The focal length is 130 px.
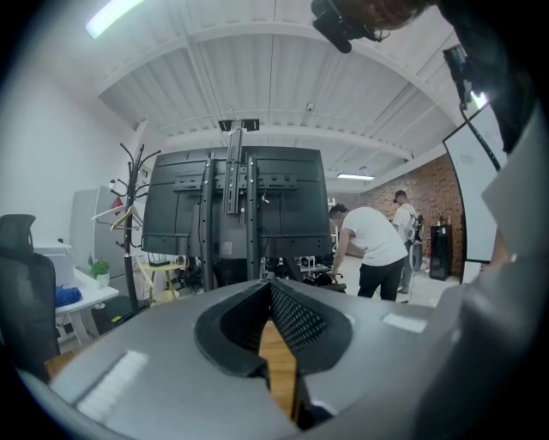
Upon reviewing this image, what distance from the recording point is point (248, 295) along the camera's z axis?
84 millimetres

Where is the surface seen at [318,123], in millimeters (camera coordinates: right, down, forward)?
(811, -1671, 1917)

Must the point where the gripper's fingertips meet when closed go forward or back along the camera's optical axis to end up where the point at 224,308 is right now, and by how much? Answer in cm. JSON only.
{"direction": "back", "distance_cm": 4.7}

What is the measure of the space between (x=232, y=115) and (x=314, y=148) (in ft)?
5.89

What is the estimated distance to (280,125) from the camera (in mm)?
1986

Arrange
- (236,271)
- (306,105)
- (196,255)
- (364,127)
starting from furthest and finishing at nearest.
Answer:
(364,127) > (306,105) > (236,271) > (196,255)

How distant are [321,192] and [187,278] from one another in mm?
2760

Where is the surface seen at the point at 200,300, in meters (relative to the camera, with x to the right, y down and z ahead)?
(-0.047, 0.053, 0.069)

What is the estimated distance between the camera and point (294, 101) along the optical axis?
148.9cm

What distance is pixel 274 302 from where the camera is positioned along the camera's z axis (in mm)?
98

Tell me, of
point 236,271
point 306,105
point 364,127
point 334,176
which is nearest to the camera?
point 236,271

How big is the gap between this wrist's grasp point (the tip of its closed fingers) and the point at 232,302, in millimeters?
51

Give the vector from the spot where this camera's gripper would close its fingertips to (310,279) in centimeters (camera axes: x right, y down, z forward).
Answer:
(38.6, 58.1, 112.1)

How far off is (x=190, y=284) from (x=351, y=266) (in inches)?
164.97

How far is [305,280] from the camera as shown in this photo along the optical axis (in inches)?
48.91

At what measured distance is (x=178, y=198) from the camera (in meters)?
0.65

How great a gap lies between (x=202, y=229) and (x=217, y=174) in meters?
0.29

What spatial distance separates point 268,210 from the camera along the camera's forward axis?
0.68 metres

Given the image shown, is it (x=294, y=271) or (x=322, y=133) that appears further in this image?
(x=322, y=133)

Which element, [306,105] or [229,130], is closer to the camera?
[229,130]

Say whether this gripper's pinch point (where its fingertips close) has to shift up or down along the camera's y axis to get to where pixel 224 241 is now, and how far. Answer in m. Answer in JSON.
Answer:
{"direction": "down", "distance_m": 0.060}

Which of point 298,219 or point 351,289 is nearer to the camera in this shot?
point 298,219

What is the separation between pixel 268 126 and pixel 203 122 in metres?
1.11

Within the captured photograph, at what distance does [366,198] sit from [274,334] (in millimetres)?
5153

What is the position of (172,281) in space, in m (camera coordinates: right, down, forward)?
(-2.152, 1.369, 2.227)

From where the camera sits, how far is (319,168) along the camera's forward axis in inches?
30.40

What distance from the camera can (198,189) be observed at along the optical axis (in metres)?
0.59
